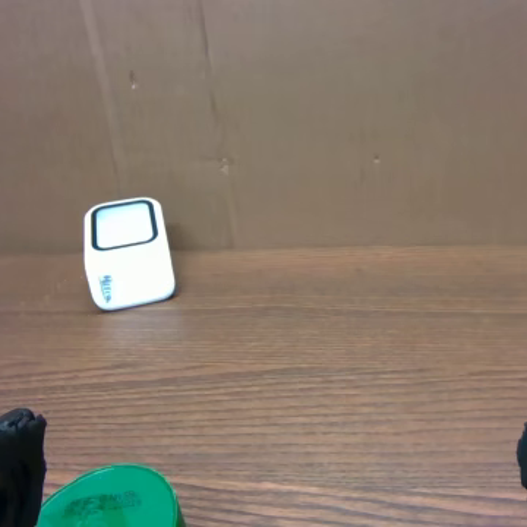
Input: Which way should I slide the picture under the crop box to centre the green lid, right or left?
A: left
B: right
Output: B
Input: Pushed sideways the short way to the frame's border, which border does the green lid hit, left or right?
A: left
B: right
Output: A
